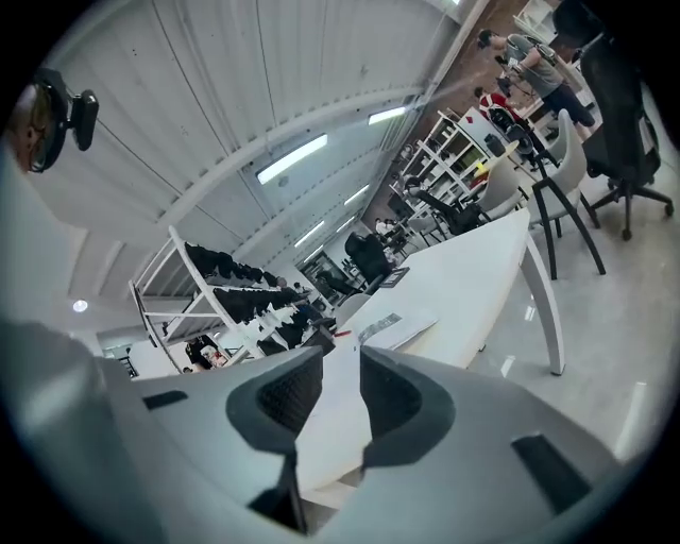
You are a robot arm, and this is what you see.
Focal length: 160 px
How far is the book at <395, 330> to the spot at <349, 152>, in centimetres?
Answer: 402.8 centimetres.
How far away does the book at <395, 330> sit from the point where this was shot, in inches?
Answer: 12.0 inches.
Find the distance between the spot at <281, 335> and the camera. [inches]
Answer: 45.2 inches.
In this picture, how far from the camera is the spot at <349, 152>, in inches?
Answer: 126.6 inches.
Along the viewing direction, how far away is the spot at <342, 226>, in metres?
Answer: 4.746 metres.
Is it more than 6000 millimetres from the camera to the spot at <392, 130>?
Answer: No.
